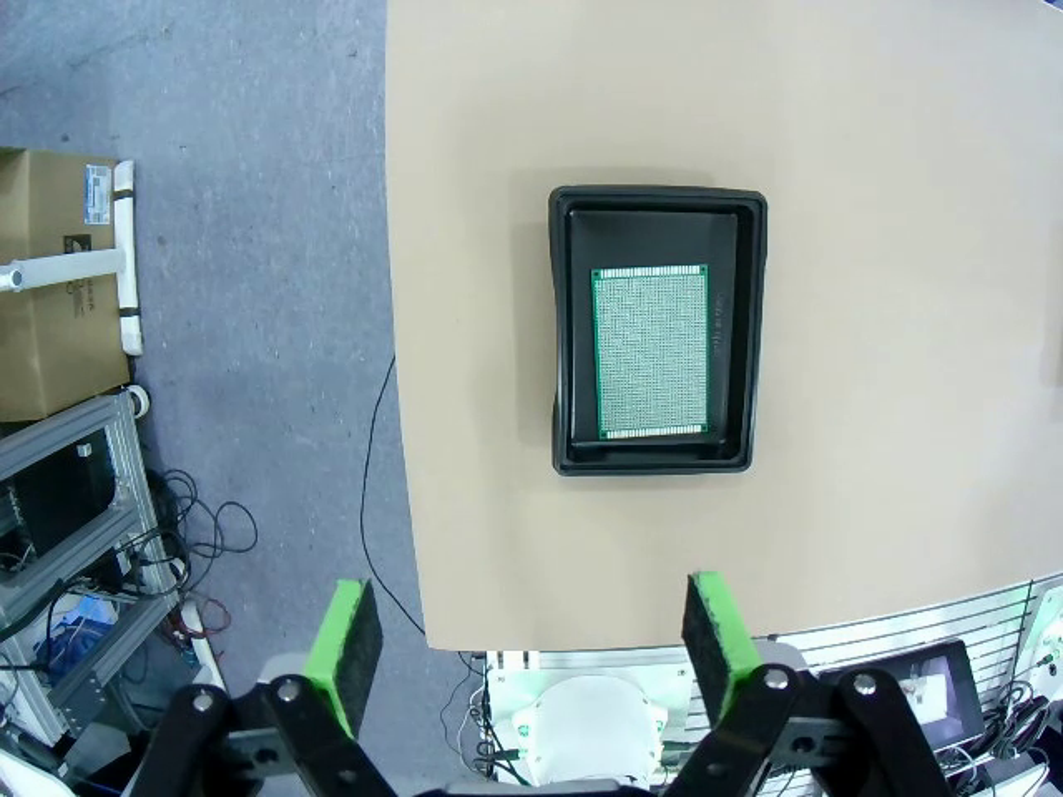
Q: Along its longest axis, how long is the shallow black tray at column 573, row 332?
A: About 0.189 meters
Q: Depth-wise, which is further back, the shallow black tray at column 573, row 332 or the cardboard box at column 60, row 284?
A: The cardboard box
